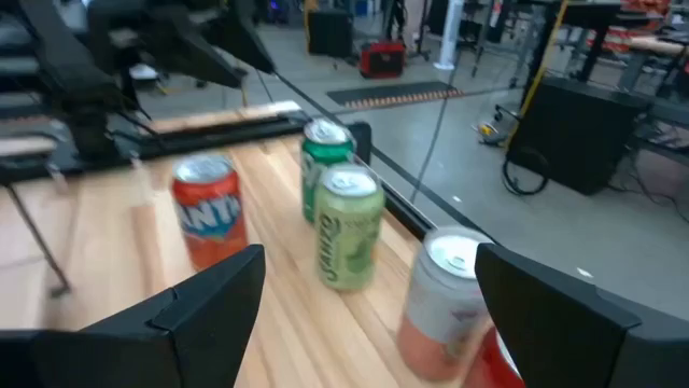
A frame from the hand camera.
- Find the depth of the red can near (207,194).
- 31.9 centimeters
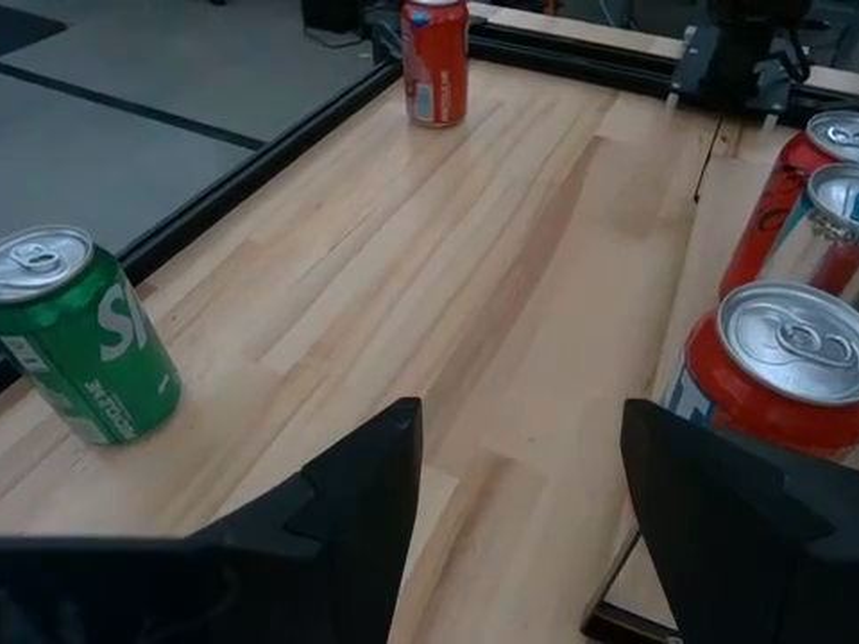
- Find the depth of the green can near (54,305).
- 26.9 centimeters
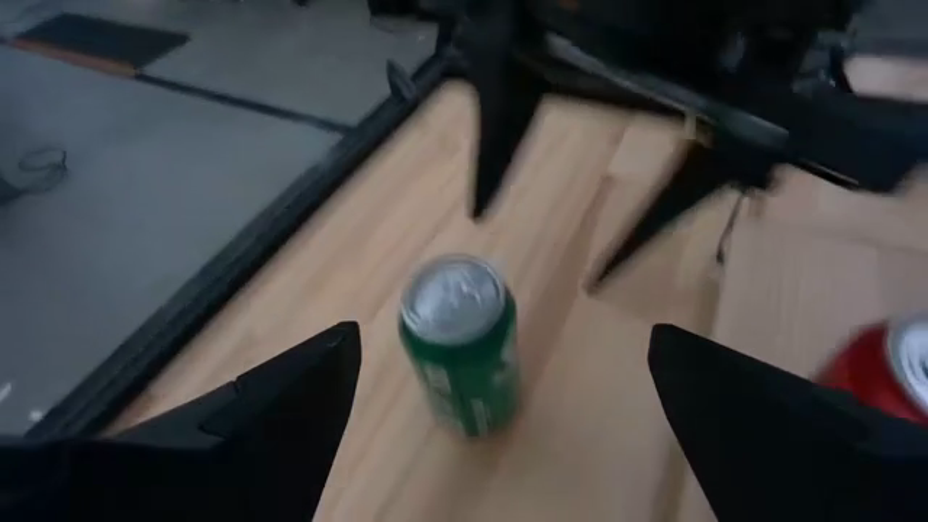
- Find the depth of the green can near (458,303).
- 24.0 centimeters
